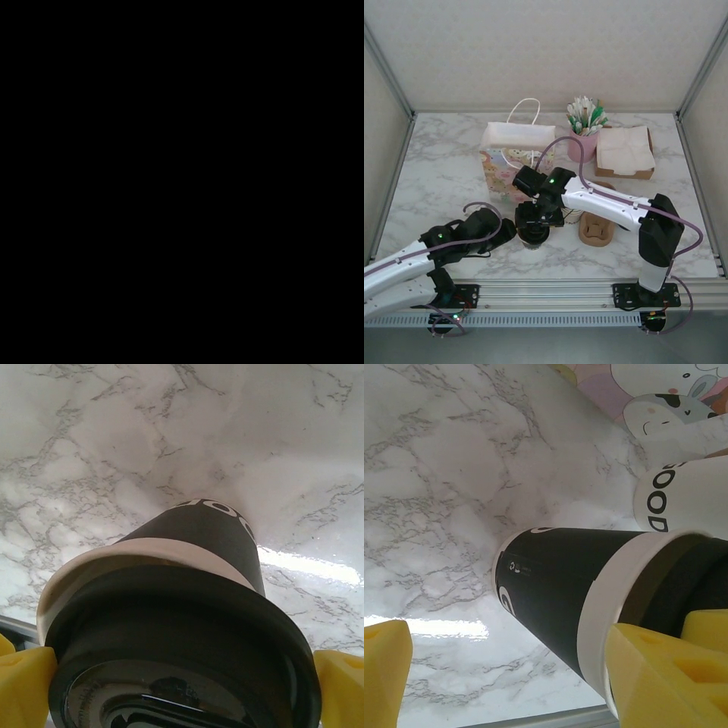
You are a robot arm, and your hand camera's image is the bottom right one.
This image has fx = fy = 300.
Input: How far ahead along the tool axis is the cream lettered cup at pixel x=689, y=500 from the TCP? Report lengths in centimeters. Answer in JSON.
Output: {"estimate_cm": 15}
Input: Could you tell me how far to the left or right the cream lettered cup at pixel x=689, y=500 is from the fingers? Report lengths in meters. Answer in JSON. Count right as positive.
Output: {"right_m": 0.14}
